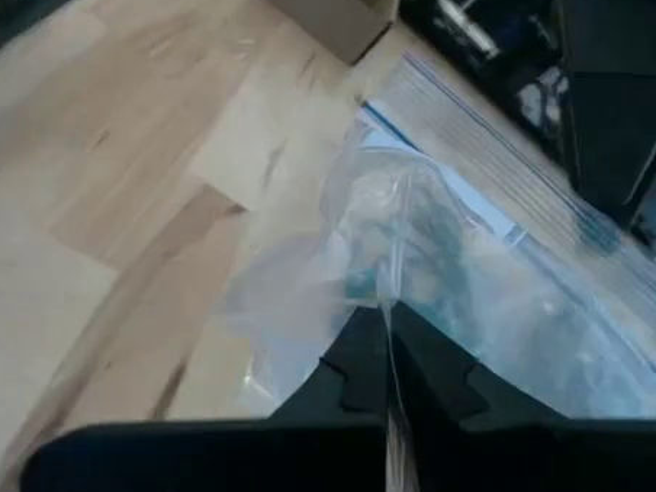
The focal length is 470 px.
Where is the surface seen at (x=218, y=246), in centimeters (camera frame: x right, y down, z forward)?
(-5.6, 0.0, 24.4)

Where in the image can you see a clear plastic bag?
(459, 280)

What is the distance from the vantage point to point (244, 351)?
0.739 ft

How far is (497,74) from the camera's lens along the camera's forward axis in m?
0.574

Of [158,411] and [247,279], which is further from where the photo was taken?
[247,279]

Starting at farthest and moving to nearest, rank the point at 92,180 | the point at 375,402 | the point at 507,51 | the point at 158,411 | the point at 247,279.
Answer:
1. the point at 507,51
2. the point at 247,279
3. the point at 92,180
4. the point at 158,411
5. the point at 375,402

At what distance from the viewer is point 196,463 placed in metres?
0.036

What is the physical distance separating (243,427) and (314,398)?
0.093 feet

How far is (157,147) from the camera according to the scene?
250 millimetres

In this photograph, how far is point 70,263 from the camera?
7.70 inches

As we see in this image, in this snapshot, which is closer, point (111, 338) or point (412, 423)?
point (412, 423)

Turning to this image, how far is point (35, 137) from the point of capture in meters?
0.212

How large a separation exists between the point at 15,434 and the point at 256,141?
7.81 inches

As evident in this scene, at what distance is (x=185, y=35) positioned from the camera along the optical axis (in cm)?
30.4

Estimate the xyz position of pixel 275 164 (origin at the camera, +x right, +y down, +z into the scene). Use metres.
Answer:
(-0.033, -0.051, 0.299)

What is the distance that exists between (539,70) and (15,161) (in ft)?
1.819

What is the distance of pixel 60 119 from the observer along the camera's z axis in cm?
22.3

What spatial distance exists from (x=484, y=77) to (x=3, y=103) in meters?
0.519
